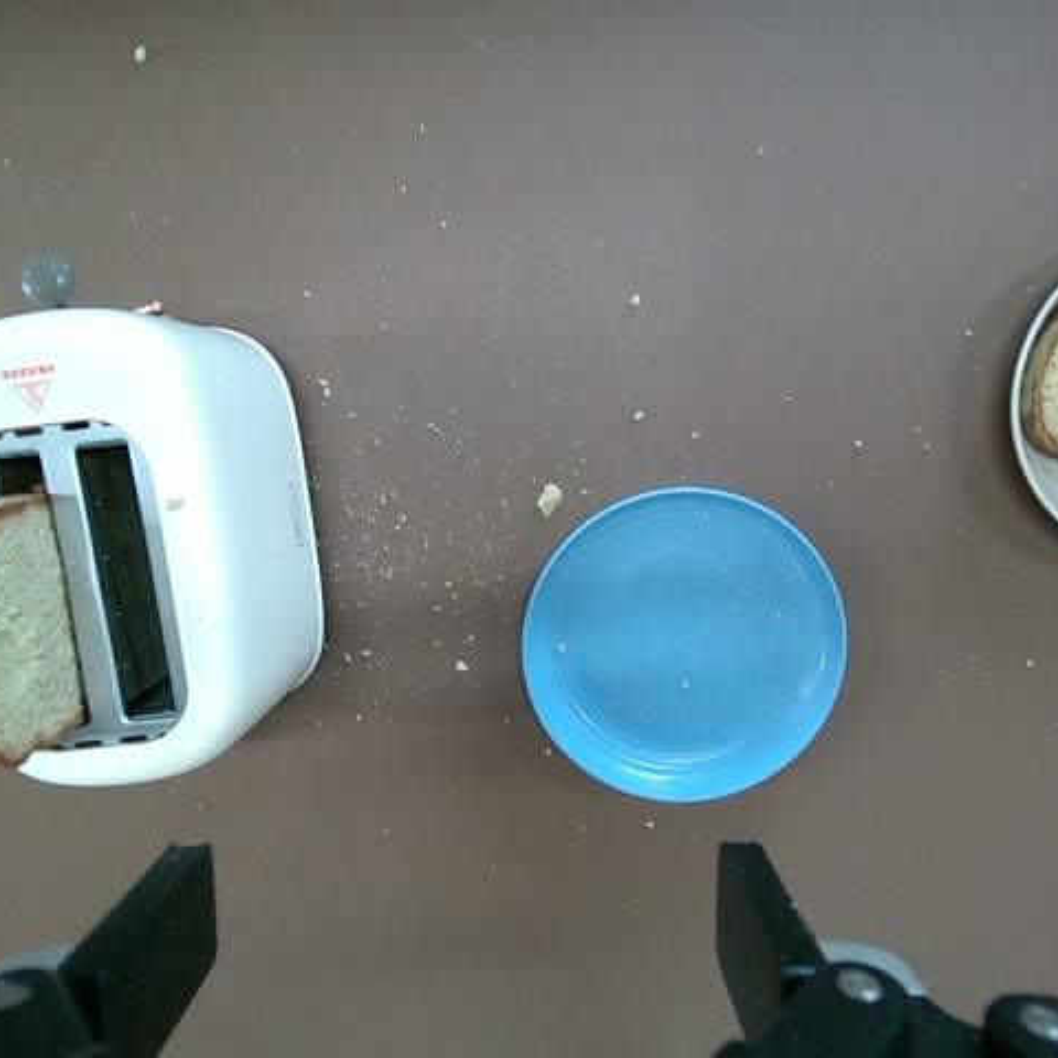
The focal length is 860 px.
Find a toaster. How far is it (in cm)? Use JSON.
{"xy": [155, 428], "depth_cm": 37.6}
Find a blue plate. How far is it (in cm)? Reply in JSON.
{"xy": [684, 640], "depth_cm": 54.3}
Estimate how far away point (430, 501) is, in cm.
54.0
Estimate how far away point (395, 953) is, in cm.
58.6
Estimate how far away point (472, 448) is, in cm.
53.5
